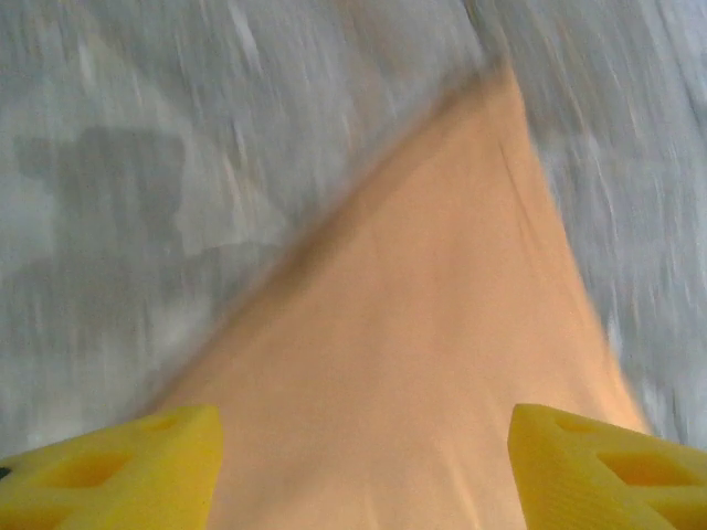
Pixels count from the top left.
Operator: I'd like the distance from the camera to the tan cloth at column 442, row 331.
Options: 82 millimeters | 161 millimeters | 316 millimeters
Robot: 161 millimeters
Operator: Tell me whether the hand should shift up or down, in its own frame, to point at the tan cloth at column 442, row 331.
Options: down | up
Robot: down
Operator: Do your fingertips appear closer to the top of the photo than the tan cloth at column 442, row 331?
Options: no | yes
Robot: no
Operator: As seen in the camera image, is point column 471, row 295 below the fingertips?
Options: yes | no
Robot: no
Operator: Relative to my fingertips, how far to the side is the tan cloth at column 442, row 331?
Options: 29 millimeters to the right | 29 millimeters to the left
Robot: 29 millimeters to the right
